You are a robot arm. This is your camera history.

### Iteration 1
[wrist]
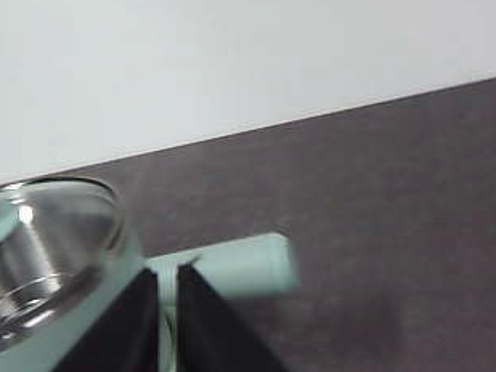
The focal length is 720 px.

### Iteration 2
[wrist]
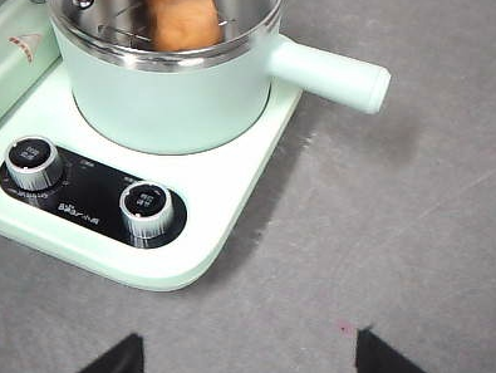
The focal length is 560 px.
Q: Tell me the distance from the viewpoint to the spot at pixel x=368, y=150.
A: 19 in
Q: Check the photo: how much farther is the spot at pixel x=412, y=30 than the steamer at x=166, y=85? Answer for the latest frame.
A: 10 in
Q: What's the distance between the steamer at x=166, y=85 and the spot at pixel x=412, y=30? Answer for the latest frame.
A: 13 in
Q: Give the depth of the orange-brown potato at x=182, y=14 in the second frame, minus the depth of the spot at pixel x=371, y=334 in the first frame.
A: -4 in
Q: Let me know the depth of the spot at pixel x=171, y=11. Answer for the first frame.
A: 29 in
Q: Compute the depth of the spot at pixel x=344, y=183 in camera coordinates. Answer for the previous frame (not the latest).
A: 26 in
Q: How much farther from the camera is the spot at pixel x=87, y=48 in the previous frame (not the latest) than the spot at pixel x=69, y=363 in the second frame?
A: 16 in
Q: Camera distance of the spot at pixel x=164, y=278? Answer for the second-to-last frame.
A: 15 in
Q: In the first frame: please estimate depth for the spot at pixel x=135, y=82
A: 31 in
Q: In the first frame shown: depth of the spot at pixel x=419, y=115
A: 28 in
